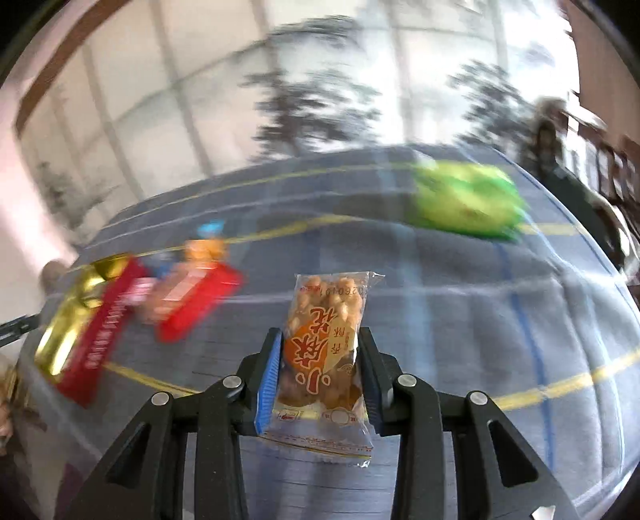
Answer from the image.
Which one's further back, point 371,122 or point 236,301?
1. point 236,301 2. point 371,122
2. point 371,122
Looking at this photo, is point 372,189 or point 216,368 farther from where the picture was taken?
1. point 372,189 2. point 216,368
1. point 372,189
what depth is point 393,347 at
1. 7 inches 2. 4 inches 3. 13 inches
1. 7 inches
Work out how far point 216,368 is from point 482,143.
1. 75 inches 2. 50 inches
2. 50 inches
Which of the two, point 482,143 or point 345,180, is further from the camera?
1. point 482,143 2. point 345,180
1. point 482,143
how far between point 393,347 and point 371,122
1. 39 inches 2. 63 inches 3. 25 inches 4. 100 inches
1. 39 inches
